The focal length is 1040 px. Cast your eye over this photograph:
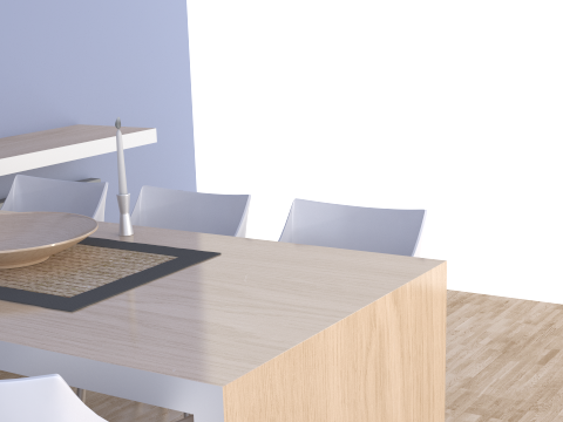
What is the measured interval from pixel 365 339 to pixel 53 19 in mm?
2876

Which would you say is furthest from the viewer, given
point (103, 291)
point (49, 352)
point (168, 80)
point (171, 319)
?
point (168, 80)

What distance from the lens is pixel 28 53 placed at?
4.55 m

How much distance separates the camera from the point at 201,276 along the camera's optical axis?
2.60 meters

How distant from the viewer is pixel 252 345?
2062mm

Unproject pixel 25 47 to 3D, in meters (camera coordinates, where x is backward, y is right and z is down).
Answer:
(-4.53, -1.11, -0.70)

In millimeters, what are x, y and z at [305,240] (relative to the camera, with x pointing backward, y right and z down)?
(-3164, 73, 92)

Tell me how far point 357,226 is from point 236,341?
3.62ft

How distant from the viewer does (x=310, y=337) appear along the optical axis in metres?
2.10

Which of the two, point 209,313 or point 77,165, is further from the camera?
point 77,165

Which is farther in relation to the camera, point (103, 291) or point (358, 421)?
point (103, 291)

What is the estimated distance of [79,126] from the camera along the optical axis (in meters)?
4.79

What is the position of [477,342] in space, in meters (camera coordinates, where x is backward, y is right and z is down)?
(-4.20, 0.80, 0.54)

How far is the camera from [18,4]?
4487mm

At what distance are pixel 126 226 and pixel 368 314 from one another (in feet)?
3.31

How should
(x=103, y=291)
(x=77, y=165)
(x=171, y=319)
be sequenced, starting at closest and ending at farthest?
1. (x=171, y=319)
2. (x=103, y=291)
3. (x=77, y=165)

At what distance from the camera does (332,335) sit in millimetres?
2181

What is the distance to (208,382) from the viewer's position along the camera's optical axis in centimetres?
187

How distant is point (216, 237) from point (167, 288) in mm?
543

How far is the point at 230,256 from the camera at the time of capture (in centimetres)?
279

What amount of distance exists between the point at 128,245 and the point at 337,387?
0.95 meters

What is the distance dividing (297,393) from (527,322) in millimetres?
2582

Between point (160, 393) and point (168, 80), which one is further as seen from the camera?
point (168, 80)
